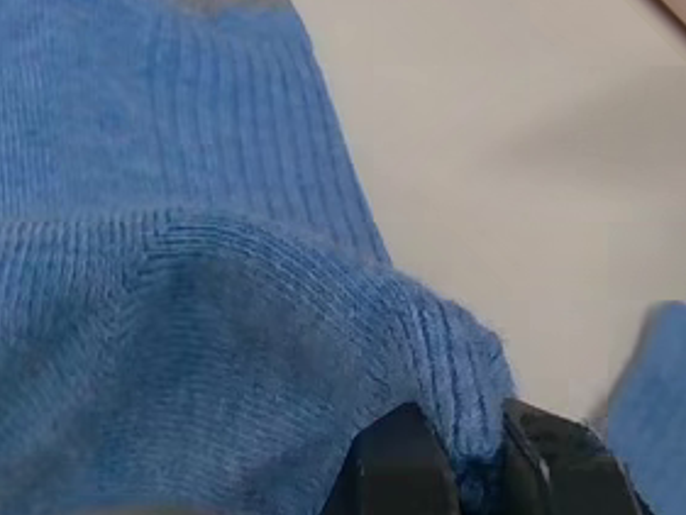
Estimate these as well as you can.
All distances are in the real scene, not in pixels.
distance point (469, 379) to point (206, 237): 4 cm
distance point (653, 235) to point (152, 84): 14 cm
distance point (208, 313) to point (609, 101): 20 cm
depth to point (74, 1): 18 cm
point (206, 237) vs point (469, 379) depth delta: 3 cm
